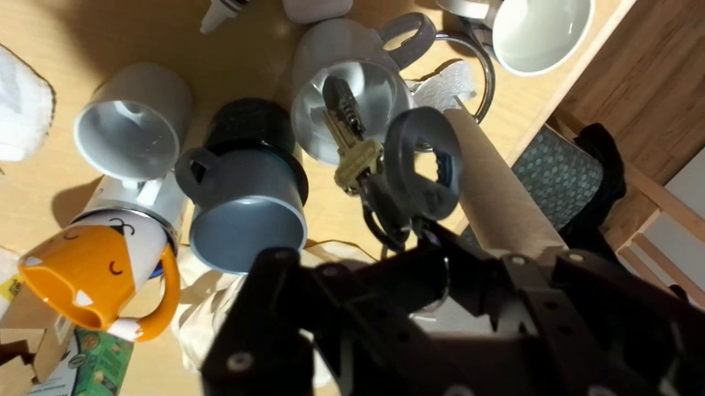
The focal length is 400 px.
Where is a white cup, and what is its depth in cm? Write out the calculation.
Location: (130, 127)
Edges: (101, 172), (176, 74)
Size in the image = sqrt((176 - 101)**2 + (172 - 74)**2) = 123 px
Physical size ~ 10.8 cm
Distance from the camera = focal length * physical size / size in the image = 400 * 10.8 / 123 = 35.1 cm
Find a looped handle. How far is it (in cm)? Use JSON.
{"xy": [412, 21], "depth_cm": 31.4}
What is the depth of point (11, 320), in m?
0.422
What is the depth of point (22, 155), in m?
0.371
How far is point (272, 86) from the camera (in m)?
0.394
